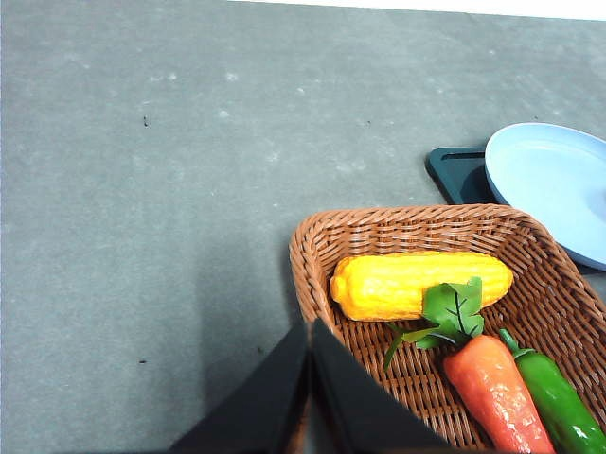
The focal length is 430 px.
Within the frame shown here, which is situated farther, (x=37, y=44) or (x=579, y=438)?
(x=37, y=44)

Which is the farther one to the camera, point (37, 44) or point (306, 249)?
point (37, 44)

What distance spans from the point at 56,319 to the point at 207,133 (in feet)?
0.730

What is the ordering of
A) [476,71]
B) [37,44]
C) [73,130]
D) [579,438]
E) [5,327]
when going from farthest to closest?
[476,71]
[37,44]
[73,130]
[5,327]
[579,438]

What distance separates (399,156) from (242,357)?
27.1 centimetres

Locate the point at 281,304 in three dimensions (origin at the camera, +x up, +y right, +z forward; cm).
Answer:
(-5.8, -2.5, 31.9)

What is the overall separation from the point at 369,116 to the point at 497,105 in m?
0.184

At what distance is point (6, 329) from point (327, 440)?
0.274 m

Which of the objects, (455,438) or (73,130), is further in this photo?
(73,130)

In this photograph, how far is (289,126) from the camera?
462mm

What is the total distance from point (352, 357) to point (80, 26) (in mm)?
589

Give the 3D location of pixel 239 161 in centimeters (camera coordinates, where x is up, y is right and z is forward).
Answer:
(6.3, -7.3, 41.4)

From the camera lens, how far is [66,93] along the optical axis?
1.443ft

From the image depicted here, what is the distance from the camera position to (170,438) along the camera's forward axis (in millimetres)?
251

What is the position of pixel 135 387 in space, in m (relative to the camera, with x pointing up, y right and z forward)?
(-0.099, -0.110, 0.266)

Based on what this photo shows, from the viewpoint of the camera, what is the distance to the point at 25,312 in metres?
0.286

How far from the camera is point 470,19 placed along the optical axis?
0.734 metres

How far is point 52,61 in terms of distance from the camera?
471 mm

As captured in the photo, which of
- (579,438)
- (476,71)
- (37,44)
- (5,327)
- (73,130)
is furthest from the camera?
(476,71)

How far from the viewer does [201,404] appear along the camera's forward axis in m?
0.266

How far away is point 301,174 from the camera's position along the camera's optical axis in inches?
16.35

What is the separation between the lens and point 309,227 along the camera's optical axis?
11.27 inches

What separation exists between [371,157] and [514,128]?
0.539 ft
